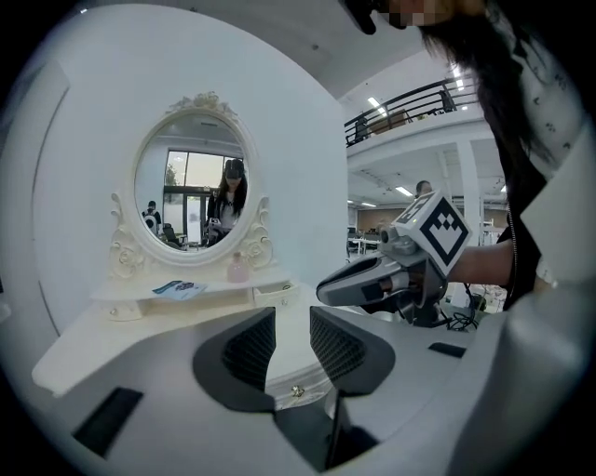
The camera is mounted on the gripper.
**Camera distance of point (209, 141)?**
18.0in

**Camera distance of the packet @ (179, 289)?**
13.6in

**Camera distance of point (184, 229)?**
18.0in

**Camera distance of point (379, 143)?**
87.1in

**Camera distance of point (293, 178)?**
27.0in

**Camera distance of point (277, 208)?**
25.8in

